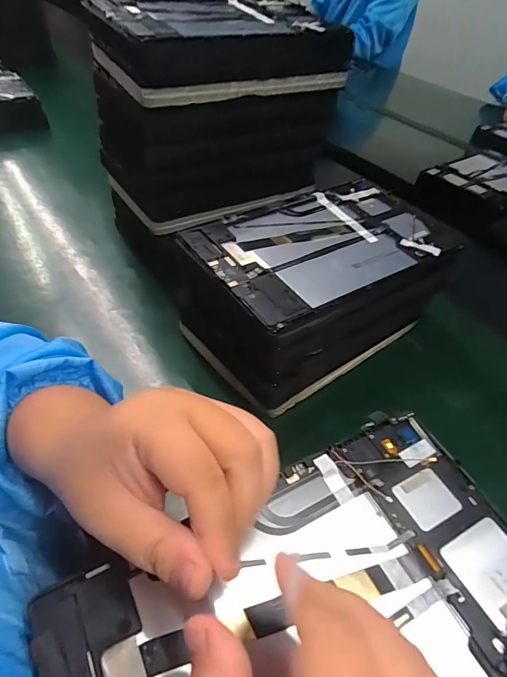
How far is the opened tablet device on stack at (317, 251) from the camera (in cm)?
38.6
